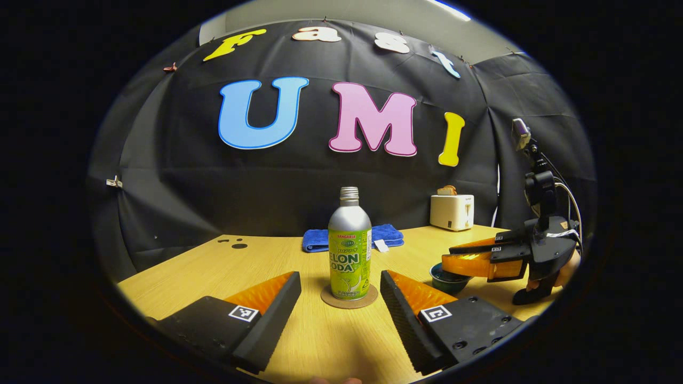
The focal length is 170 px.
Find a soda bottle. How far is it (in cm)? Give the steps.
Position in the image: (349, 250)
Opposite edges: (328, 243), (371, 243)
Size in pixels = 371 - 328 = 43 px
True size ≈ 5.9 cm
Depth = focal length × true size / size in pixels = 170 × 5.9 / 43 = 23.3 cm
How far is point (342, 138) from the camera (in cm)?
55.4
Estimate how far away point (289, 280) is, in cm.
12.5
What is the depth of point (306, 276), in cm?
32.1
